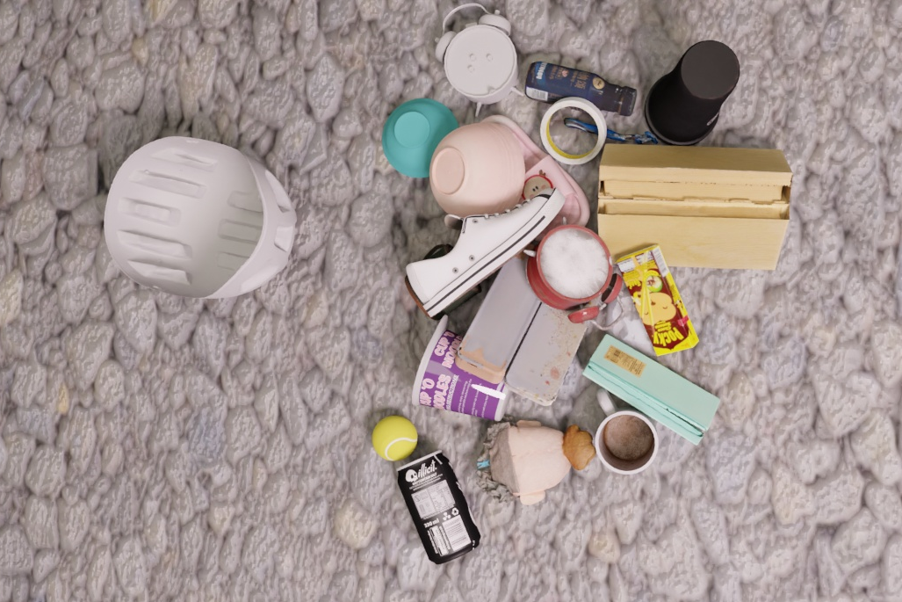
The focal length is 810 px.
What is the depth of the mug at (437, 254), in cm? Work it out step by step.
Endpoints: (424, 255), (459, 307)
Real size ~ 9.1 cm
Apparent size = sqrt((459 - 424)**2 + (307 - 255)**2) = 63 px
Depth = focal length * real size / apparent size = 810 * 9.1 / 63 = 117.0 cm
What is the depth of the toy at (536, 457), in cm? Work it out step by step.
Endpoints: (476, 462), (591, 462)
Real size ~ 16.3 cm
Apparent size = 591 - 476 = 115 px
Depth = focal length * real size / apparent size = 810 * 16.3 / 115 = 114.8 cm
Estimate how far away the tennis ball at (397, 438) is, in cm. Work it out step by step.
Endpoints: (371, 438), (418, 438)
Real size ~ 6.8 cm
Apparent size = 418 - 371 = 47 px
Depth = focal length * real size / apparent size = 810 * 6.8 / 47 = 117.2 cm
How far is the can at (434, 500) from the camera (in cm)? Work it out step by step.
Endpoints: (418, 459), (458, 557)
Real size ~ 15.2 cm
Apparent size = sqrt((458 - 418)**2 + (557 - 459)**2) = 106 px
Depth = focal length * real size / apparent size = 810 * 15.2 / 106 = 116.2 cm
